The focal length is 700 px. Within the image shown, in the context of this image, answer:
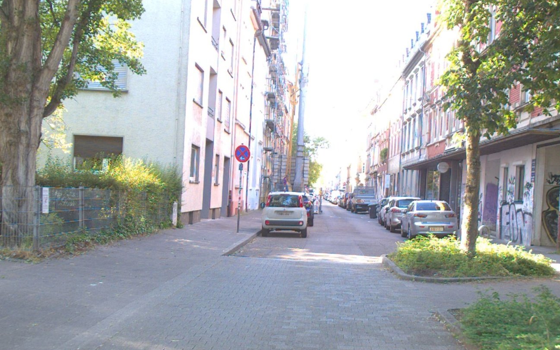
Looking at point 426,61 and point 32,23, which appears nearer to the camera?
point 32,23

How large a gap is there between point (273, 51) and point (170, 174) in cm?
4272

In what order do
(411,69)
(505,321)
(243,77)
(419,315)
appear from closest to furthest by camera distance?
(505,321) → (419,315) → (243,77) → (411,69)

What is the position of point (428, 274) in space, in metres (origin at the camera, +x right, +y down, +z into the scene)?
(2.71, 1.72, 12.72)

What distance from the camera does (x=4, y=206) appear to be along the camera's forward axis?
1322cm

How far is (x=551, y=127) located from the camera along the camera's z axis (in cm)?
2114

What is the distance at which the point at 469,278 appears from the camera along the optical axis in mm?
12241

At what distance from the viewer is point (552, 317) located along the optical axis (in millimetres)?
6145

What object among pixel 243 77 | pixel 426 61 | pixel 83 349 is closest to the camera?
pixel 83 349

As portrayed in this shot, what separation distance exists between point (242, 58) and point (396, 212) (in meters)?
12.2

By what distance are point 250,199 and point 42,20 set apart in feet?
117

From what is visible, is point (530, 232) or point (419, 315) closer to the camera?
point (419, 315)

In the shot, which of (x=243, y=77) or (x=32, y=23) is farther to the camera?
(x=243, y=77)

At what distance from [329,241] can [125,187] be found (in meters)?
8.16

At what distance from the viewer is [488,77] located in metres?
13.9

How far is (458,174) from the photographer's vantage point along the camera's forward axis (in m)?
36.6

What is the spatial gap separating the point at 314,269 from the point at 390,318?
5.07m

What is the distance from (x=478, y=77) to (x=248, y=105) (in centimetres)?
3074

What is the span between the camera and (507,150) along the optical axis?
2781cm

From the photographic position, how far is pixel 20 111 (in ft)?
43.5

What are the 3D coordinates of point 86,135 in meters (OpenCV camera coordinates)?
(-6.58, -1.29, 23.64)

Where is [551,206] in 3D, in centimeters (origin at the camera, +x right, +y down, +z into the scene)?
(930, 102, 2399)

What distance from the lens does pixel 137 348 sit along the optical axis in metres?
6.05
